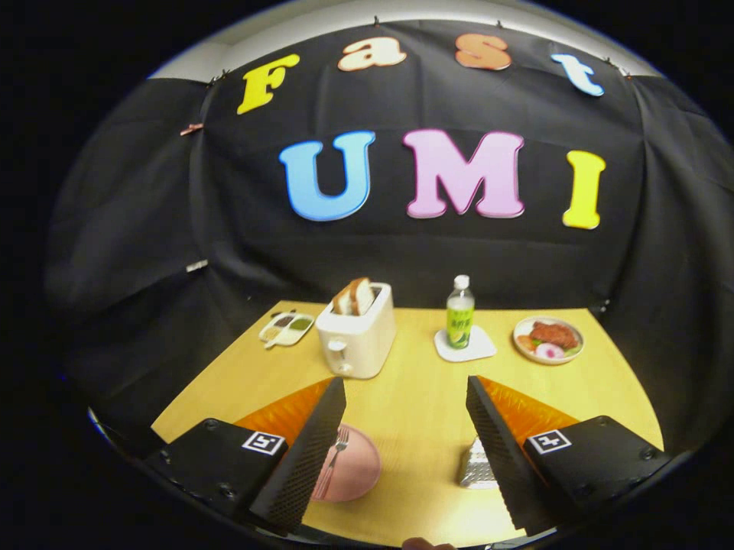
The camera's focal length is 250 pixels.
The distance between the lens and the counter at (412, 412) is 40.2 centimeters.
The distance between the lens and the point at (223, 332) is 107.5 centimeters.
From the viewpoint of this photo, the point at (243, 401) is 45.9 centimeters away.
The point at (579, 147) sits 48.8 centimeters from the camera.
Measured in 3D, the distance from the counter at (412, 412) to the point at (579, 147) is 100.0 centimeters.
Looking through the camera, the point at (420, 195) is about 71.5 centimeters away.
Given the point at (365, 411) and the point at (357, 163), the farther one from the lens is the point at (357, 163).
